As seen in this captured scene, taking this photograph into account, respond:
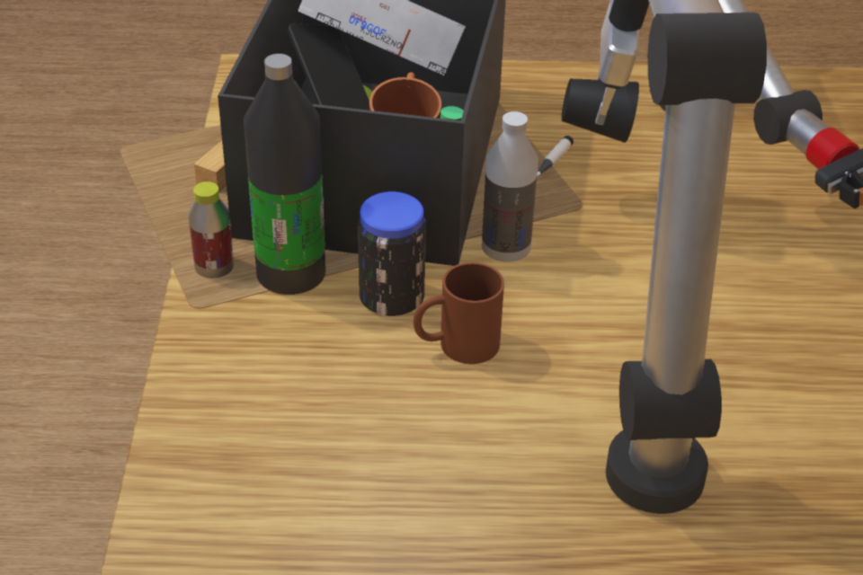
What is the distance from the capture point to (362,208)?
1.646 meters

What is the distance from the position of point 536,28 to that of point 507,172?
1.888 meters

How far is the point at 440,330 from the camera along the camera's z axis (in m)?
1.692

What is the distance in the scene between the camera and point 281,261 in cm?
169.9

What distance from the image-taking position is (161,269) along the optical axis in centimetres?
277.5

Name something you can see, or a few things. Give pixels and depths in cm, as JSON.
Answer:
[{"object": "cup", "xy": [589, 104], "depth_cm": 176.4}, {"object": "box", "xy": [393, 28], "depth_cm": 182.4}]

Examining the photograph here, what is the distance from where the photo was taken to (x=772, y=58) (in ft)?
5.987

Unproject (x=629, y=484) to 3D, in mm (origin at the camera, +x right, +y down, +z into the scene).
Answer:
(209, 208, 1468)

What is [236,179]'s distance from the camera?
175.1cm

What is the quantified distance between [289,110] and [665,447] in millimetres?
562

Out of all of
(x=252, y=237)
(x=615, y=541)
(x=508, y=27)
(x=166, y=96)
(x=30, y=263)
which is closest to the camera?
(x=615, y=541)

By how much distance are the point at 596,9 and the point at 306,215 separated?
2.105 metres

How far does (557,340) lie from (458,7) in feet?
1.865

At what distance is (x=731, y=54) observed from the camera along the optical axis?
48.05 inches

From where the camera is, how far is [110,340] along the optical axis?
8.584 feet

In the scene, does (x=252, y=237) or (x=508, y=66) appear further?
(x=508, y=66)

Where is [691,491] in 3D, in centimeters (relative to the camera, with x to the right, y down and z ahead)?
(27.4, 21.5, 146.7)

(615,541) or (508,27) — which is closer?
(615,541)
